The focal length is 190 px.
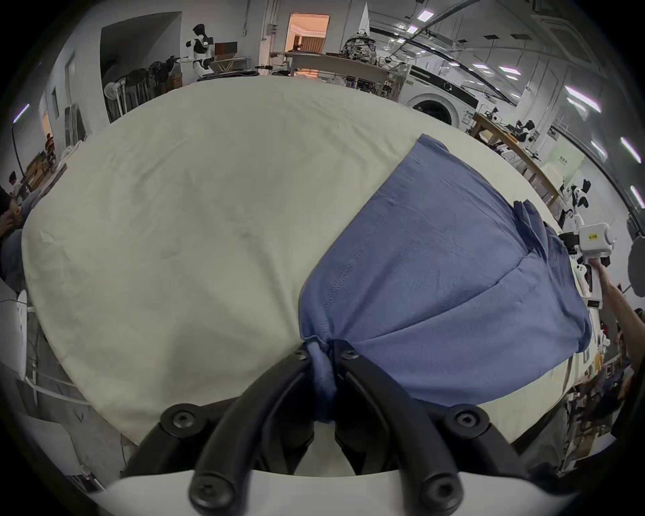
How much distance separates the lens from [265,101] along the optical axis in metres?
0.297

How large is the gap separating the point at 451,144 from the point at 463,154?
0.160ft

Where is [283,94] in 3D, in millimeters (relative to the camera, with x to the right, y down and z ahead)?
(-95, -397, 348)

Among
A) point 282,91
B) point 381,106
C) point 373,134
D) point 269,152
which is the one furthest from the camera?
point 381,106

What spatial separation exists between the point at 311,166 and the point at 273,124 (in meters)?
0.127

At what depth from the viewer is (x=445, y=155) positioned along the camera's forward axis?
27.8 cm

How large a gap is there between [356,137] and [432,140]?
17.4cm

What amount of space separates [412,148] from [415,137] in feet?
0.329

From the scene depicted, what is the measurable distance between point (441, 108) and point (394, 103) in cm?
80.1

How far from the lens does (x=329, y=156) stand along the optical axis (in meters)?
0.202

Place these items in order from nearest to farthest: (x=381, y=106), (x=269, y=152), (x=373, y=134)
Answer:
1. (x=269, y=152)
2. (x=373, y=134)
3. (x=381, y=106)

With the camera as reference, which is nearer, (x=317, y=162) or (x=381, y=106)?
(x=317, y=162)

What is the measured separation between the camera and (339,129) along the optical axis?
256 mm

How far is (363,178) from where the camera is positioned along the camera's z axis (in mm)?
194

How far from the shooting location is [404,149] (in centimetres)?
26.6

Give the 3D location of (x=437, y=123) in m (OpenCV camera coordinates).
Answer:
(0.491, -0.577, 0.589)

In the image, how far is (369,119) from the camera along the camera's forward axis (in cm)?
32.6

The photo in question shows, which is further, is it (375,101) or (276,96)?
(375,101)

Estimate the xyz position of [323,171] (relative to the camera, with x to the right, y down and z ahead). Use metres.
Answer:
(0.001, -0.091, 0.187)

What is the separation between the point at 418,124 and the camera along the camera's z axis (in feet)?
1.436

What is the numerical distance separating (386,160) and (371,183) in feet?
0.225

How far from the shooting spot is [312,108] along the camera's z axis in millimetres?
303
